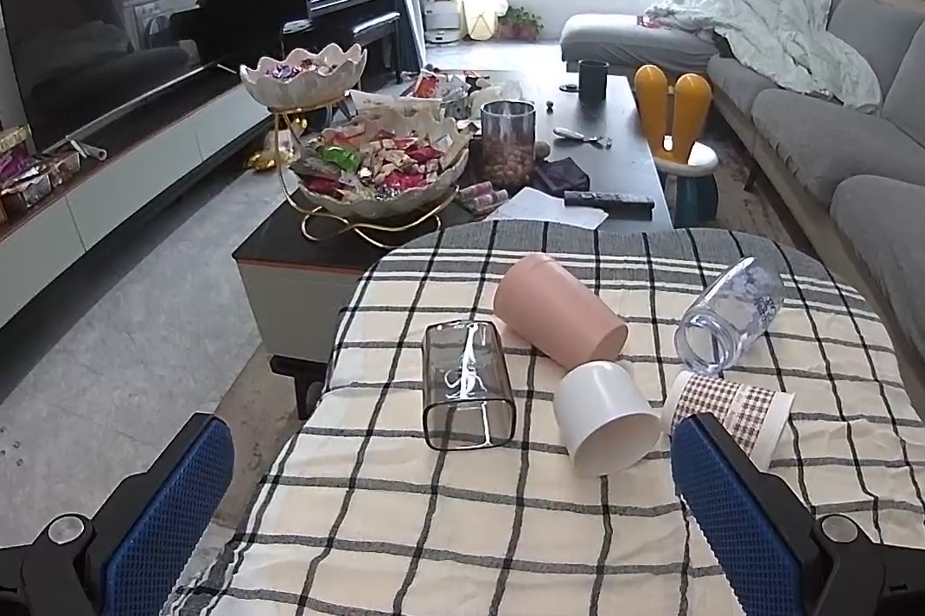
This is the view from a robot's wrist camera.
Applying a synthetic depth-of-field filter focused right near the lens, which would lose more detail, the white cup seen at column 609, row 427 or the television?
The television

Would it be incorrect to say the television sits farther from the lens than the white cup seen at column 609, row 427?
No

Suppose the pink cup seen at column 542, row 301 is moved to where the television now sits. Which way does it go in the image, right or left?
Left

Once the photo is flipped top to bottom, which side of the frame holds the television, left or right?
Left

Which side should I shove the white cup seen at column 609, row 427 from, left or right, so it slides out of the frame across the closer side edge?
Left

